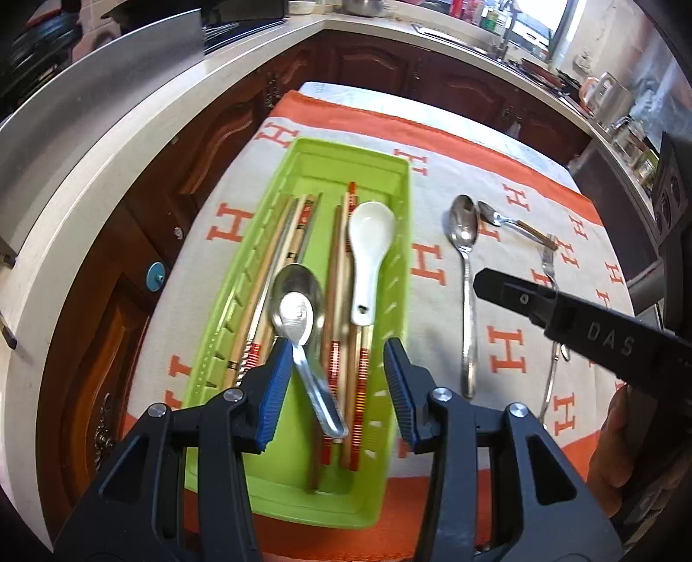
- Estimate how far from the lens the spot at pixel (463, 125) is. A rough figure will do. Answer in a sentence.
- Looking through the camera, the spot at pixel (463, 125) is about 42 centimeters away.
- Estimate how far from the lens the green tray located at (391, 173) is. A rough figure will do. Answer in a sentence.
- Looking through the camera, the green tray located at (391, 173) is about 25 centimeters away.
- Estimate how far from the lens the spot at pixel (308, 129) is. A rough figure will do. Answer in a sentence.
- Looking through the camera, the spot at pixel (308, 129) is about 32 centimeters away.
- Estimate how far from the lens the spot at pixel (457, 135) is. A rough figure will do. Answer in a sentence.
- Looking through the camera, the spot at pixel (457, 135) is about 37 centimeters away.
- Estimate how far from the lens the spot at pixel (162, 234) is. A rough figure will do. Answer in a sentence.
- Looking through the camera, the spot at pixel (162, 234) is about 27 centimeters away.
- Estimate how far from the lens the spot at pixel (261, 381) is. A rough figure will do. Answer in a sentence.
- Looking through the camera, the spot at pixel (261, 381) is about 8 centimeters away.
